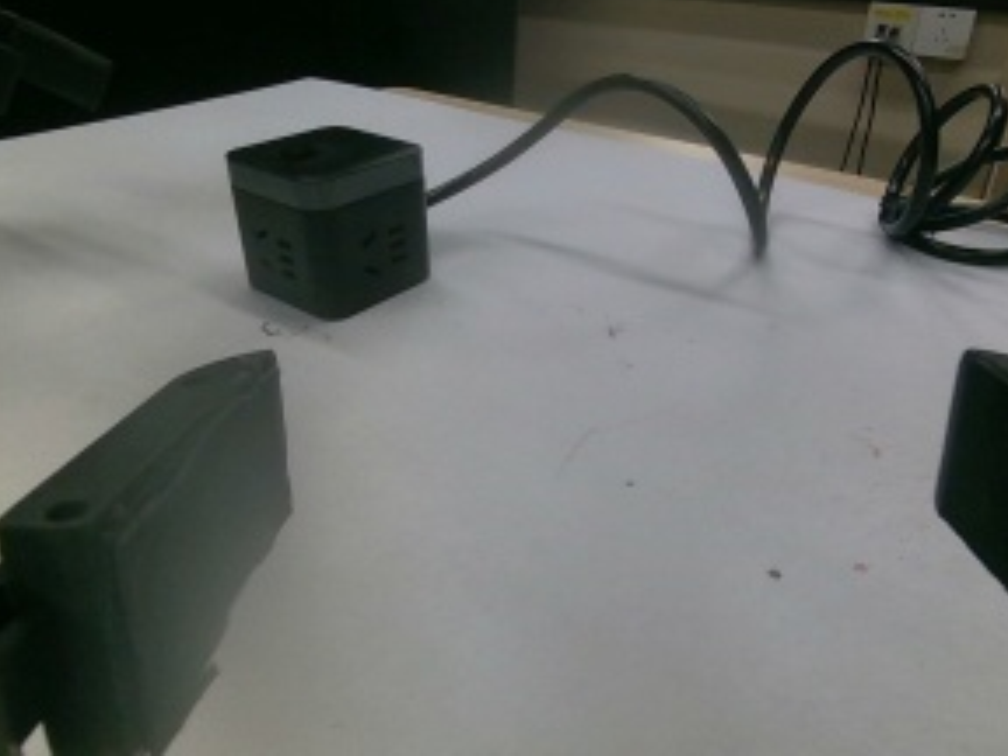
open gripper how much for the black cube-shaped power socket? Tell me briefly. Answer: Just about 0.072 m.
